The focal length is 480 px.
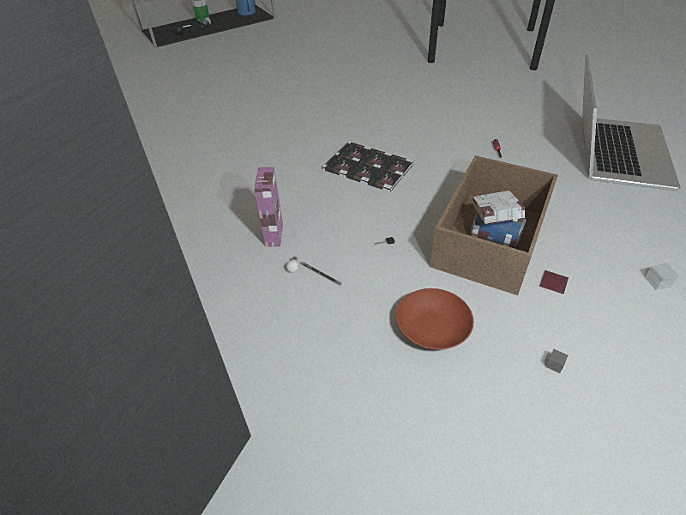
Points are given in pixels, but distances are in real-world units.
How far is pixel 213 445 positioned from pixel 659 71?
6.388ft

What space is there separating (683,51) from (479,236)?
1449 millimetres

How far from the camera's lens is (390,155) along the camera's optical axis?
141.3 centimetres

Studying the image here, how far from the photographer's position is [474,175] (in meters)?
1.242

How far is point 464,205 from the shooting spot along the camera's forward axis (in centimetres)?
125.4

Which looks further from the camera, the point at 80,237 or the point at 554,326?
the point at 554,326

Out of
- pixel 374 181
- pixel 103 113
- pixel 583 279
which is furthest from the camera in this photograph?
pixel 374 181

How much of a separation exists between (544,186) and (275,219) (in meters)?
0.651

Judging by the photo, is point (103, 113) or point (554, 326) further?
point (554, 326)

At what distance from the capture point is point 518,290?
3.395ft

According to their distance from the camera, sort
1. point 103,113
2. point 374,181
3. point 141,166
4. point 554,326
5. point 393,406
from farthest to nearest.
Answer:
point 374,181, point 554,326, point 393,406, point 141,166, point 103,113

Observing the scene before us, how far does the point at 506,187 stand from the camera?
4.012ft

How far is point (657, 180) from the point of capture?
1.292 meters

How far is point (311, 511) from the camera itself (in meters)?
0.754

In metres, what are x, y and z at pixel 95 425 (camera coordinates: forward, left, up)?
(0.480, 0.245, -0.166)

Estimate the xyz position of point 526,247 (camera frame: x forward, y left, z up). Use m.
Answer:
(1.143, -0.434, 0.023)

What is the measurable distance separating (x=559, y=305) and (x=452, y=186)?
1.467ft

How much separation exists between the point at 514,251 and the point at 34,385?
0.835 meters

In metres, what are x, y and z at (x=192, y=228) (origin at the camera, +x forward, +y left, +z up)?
(1.233, 0.383, 0.073)

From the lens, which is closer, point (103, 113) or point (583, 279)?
point (103, 113)

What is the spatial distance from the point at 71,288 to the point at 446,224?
83.5 cm

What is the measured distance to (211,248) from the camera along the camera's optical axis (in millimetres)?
1179

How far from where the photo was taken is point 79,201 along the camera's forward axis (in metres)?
0.386
